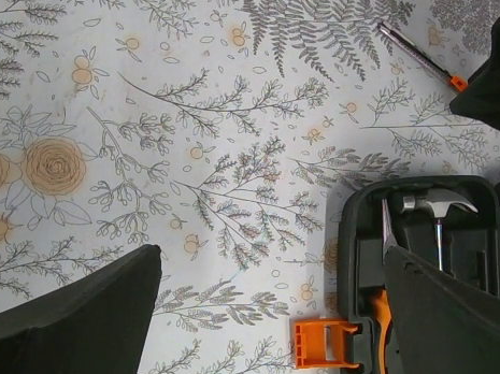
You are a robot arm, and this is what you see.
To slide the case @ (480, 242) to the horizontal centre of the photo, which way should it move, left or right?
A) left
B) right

A) left

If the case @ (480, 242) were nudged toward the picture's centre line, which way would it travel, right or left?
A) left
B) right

A) left

